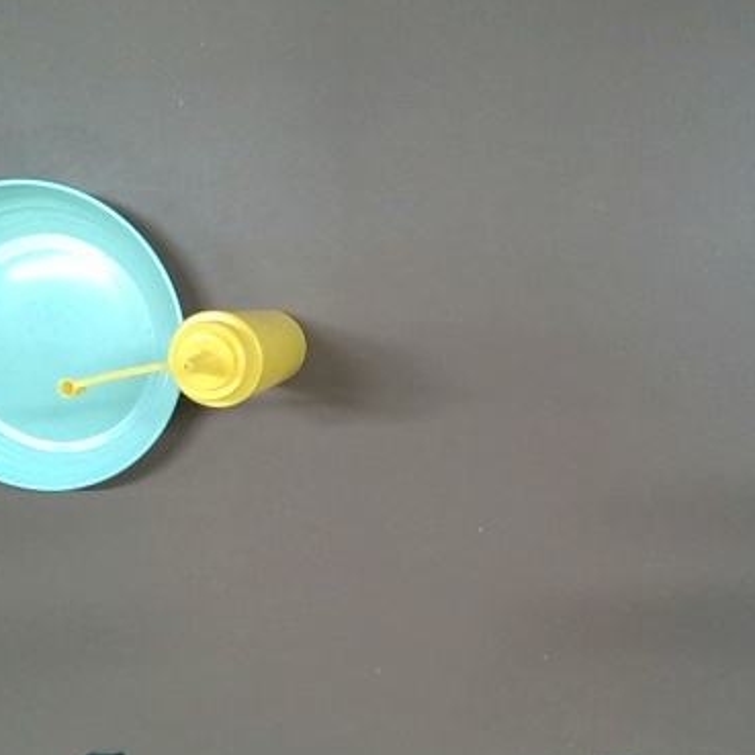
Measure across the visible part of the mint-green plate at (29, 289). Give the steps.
Physical span: about 19.8 cm
Edges: (24, 487), (40, 182)
Span in pixels = sqrt((40 - 24)^2 + (487 - 182)^2) = 305 px
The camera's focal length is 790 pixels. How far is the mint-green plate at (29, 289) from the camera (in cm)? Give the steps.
Distance from the camera = focal length * physical span / span in pixels = 790 * 19.8 / 305 = 51.3 cm
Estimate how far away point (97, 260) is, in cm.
51.5
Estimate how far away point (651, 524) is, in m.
0.54
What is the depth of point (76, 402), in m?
0.54
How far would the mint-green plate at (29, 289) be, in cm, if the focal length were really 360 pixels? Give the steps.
Distance from the camera = focal length * physical span / span in pixels = 360 * 19.8 / 305 = 23.4 cm
